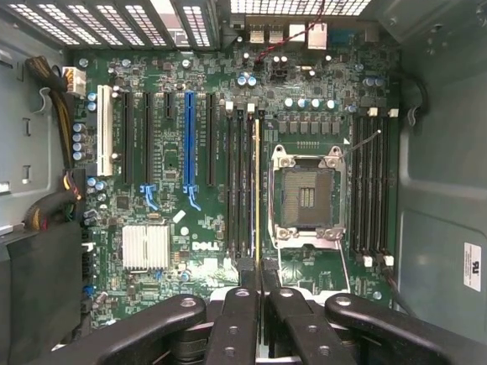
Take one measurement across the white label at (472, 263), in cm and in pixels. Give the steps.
Physical size ≈ 3.0 cm
Opposite edges: (472, 244), (472, 288)
Size in pixels = 288 − 244 = 44 px
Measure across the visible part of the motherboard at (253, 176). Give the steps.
Physical size ≈ 30.5 cm
Opposite edges: (87, 189), (396, 165)
Size in pixels = √((396 − 87)² + (189 − 165)²) = 310 px
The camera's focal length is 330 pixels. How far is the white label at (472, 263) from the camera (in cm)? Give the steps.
Depth = focal length × physical size / size in pixels = 330 × 3.0 / 44 = 22.5 cm
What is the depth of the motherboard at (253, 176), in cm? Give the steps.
Depth = focal length × physical size / size in pixels = 330 × 30.5 / 310 = 32.5 cm
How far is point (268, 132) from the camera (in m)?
0.327
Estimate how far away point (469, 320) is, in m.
0.228
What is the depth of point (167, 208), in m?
0.328
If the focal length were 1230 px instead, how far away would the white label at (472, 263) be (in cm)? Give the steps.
Depth = focal length × physical size / size in pixels = 1230 × 3.0 / 44 = 83.9 cm
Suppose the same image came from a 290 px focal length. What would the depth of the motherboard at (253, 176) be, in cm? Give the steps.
Depth = focal length × physical size / size in pixels = 290 × 30.5 / 310 = 28.5 cm
